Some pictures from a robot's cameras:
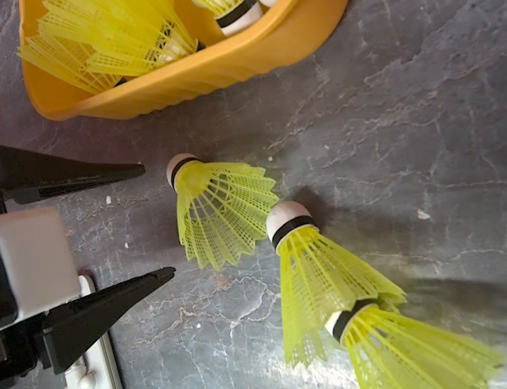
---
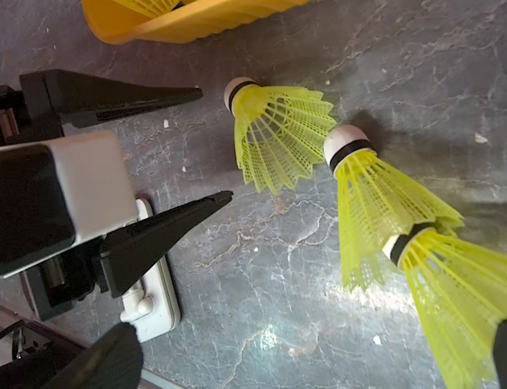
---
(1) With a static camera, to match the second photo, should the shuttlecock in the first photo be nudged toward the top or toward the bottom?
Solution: Toward the top
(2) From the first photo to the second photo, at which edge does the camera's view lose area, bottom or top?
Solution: Top
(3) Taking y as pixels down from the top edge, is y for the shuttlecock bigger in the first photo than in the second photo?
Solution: Yes
